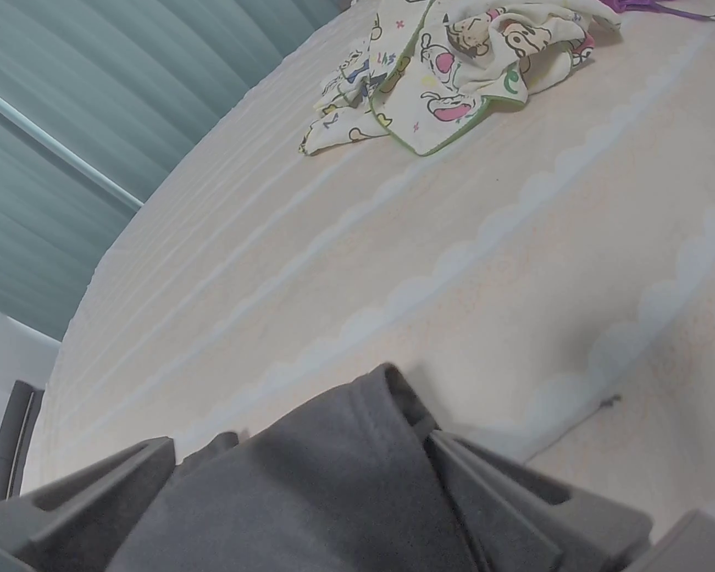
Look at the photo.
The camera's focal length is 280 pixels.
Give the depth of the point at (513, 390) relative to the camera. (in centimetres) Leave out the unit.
10.2
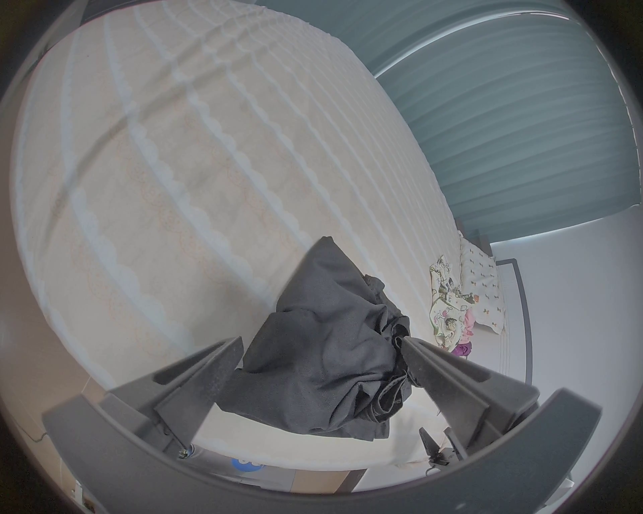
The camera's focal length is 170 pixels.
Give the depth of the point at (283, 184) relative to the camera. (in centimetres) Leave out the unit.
19.5
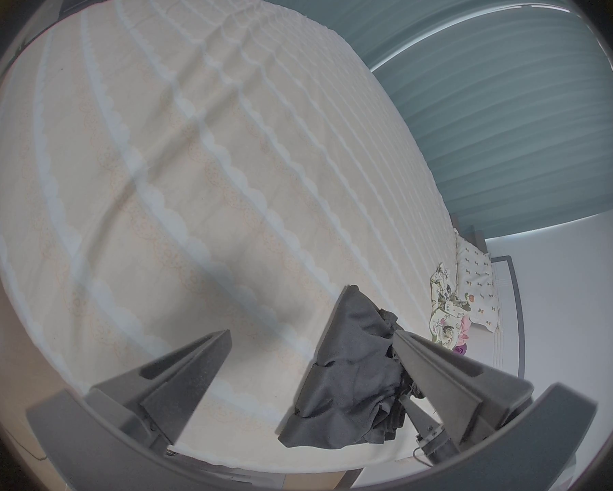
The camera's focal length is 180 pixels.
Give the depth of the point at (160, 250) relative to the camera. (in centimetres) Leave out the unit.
11.2
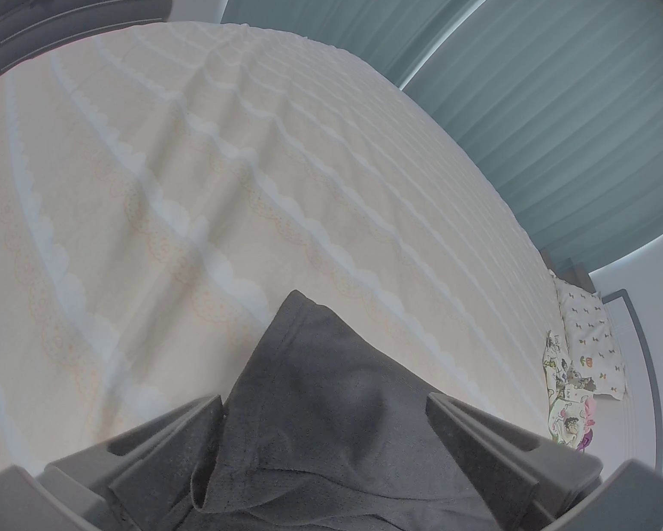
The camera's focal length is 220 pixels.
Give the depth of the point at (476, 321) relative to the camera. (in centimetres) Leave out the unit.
25.1
